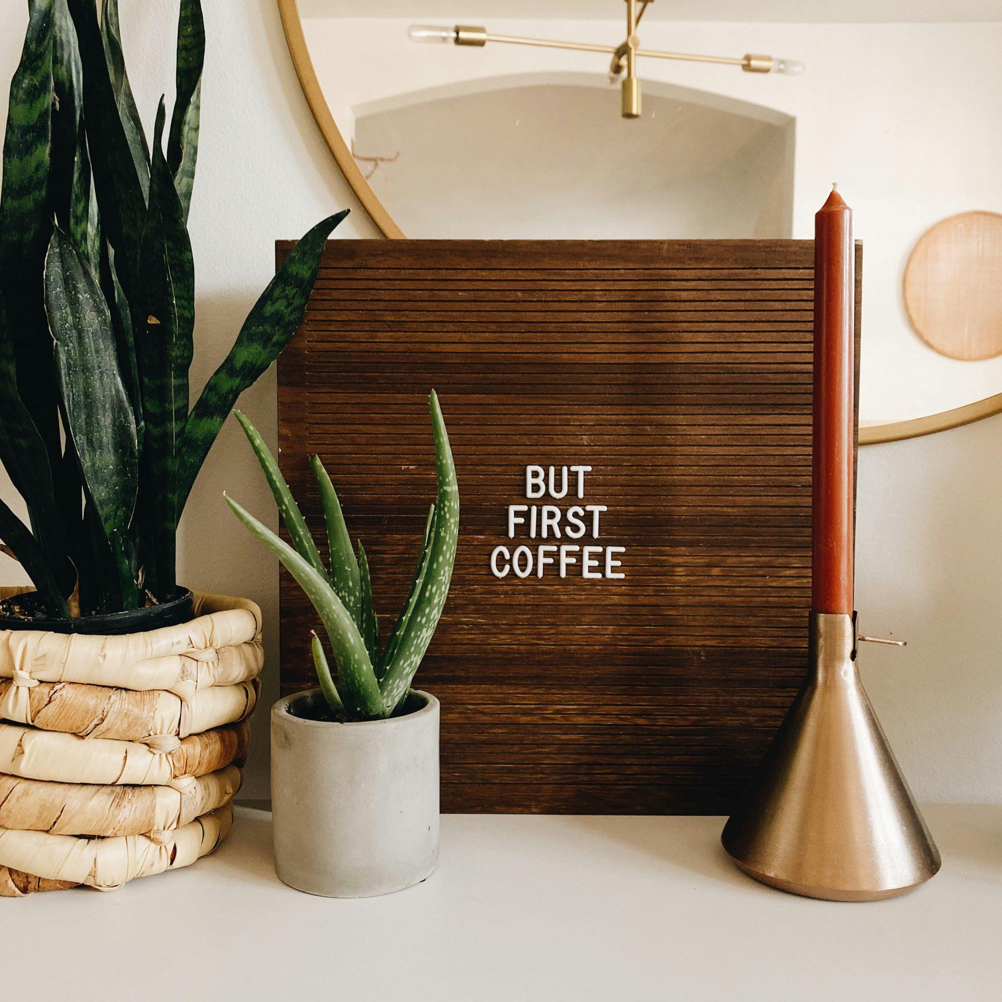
The camera is separated from the wooden letter board by 76.7 cm.
The brass candlestick holder is at a depth of 65.6 cm.
From the viewpoint of this photo, the rust-colored taper candle is 67.7 cm away.
